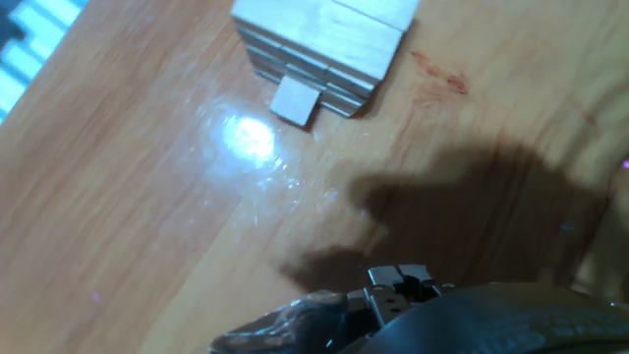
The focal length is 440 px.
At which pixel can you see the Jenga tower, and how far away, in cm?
324,39, 20.3 centimeters

